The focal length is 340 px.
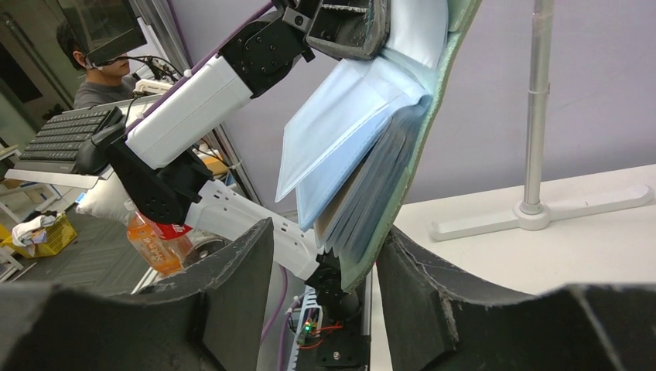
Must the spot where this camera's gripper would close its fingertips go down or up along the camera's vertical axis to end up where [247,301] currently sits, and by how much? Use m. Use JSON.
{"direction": "down", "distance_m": 0.018}

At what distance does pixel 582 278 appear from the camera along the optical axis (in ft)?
1.622

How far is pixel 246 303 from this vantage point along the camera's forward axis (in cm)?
9.8

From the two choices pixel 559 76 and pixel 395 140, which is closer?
pixel 395 140

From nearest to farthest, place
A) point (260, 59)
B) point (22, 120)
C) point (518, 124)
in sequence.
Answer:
point (260, 59) < point (518, 124) < point (22, 120)

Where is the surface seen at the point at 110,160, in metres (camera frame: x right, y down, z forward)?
(-0.261, -0.032, 0.400)

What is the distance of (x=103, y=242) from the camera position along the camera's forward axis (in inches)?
110.83

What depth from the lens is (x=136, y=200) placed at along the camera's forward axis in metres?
0.428

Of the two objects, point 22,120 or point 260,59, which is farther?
point 22,120

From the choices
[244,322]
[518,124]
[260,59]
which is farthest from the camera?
[518,124]

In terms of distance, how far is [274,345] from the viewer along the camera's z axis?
56.0 cm

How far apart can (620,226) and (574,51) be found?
308 millimetres

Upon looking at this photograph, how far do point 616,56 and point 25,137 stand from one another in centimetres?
556.6

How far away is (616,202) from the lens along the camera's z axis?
0.566 meters

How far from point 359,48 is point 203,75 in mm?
224

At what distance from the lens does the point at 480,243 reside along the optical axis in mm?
607

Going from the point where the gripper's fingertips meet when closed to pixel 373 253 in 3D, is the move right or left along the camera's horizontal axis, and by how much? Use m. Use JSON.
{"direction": "right", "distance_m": 0.019}

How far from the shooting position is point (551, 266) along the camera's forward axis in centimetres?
52.6

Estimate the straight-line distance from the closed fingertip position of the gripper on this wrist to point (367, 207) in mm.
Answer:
36

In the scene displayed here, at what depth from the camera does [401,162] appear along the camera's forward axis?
0.109 meters

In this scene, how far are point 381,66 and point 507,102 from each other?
0.609 m

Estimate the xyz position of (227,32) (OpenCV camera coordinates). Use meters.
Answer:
(-0.188, -0.296, 0.636)

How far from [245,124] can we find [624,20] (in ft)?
2.333

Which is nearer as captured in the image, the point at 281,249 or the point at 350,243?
the point at 350,243

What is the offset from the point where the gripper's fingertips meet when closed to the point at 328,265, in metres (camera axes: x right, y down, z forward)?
(0.005, 0.096, 0.327)

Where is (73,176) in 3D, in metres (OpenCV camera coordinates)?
(-0.412, -0.016, 0.541)

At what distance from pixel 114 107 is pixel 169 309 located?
68.5 centimetres
